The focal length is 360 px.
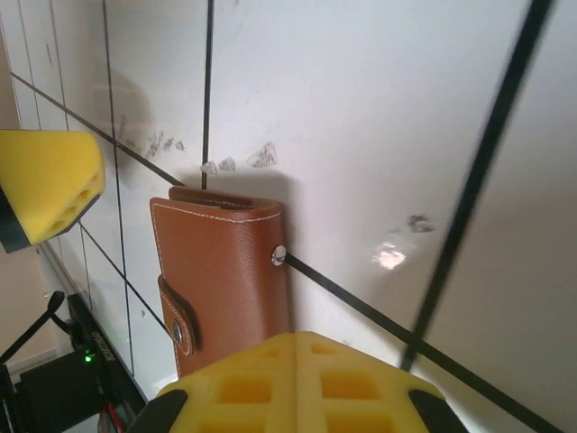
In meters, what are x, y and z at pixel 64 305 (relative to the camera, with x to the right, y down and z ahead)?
(-0.272, 0.103, 0.430)

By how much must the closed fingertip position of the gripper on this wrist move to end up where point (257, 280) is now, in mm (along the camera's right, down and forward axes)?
(-12, -16, 18)

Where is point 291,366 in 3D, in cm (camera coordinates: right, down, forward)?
(0.1, 2.9, 7.1)

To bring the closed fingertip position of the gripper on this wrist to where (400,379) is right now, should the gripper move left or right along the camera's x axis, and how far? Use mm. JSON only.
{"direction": "right", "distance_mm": 19}

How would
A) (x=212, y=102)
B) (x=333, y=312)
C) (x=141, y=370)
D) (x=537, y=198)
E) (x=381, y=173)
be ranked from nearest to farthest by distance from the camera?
1. (x=537, y=198)
2. (x=381, y=173)
3. (x=333, y=312)
4. (x=212, y=102)
5. (x=141, y=370)

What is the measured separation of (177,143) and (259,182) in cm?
5.7

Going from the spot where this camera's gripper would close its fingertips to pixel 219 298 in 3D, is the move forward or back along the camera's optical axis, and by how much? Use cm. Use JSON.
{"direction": "forward", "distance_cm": 3.3}

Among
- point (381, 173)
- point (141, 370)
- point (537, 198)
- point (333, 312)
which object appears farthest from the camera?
point (141, 370)

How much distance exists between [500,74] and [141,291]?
23.2 centimetres

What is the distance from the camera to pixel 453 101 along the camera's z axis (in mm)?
72

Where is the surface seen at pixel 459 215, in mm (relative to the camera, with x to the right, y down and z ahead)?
(37, -1, 76)

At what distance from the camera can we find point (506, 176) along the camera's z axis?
6.8 cm

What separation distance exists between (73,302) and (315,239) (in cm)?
38.0

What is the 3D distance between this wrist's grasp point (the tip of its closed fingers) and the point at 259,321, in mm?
24

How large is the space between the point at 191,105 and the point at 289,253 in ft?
0.24

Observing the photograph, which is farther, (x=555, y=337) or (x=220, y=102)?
(x=220, y=102)

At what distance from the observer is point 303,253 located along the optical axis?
114 mm

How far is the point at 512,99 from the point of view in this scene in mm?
64

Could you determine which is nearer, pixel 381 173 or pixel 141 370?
pixel 381 173

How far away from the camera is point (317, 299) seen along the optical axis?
11.4 cm

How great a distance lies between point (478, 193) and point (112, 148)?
0.695 ft

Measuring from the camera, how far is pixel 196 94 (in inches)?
5.43

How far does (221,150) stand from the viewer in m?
0.13

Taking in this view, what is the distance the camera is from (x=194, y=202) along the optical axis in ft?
0.47

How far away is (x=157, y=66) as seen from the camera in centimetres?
15.6

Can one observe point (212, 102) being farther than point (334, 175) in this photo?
Yes
